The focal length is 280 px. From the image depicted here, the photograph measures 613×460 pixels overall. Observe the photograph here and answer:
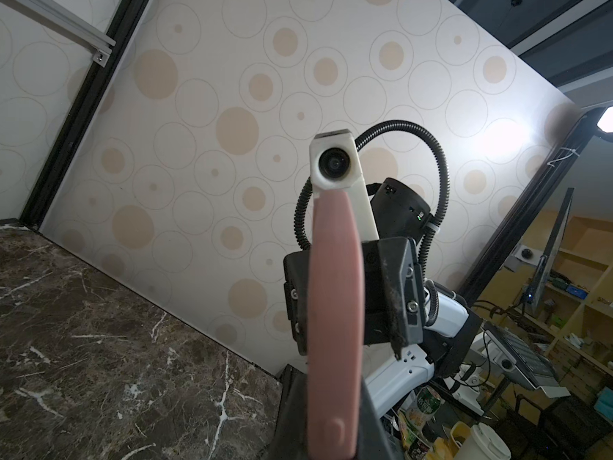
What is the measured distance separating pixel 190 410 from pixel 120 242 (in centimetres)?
45.1

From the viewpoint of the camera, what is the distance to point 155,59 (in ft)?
2.277

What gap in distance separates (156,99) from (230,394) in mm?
652

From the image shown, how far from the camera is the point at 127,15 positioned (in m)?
0.657

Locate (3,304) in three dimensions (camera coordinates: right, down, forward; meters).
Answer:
(-0.498, 0.114, 0.508)

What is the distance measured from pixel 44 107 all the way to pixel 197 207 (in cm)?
35.4

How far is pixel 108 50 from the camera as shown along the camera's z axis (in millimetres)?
660

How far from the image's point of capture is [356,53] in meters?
0.659

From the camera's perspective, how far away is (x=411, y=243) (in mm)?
199

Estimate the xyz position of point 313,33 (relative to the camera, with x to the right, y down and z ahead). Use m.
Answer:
(0.018, -0.429, 0.659)

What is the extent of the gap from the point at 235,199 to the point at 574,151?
828mm

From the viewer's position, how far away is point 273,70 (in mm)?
679

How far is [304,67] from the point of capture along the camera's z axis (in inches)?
26.46

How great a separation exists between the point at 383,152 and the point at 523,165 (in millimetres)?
356

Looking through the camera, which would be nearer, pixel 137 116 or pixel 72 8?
pixel 72 8

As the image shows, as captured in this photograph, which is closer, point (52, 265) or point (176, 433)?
point (176, 433)

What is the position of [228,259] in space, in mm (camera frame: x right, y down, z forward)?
(-200, 71, 759)

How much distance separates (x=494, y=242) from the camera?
692 mm

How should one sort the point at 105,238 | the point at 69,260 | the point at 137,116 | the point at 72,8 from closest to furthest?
1. the point at 72,8
2. the point at 69,260
3. the point at 137,116
4. the point at 105,238

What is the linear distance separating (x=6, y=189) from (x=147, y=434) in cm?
60.0

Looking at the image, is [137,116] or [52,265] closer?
[52,265]

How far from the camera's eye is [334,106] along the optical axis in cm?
68.2

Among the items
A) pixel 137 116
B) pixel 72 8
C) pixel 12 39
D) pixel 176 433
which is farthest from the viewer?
pixel 137 116
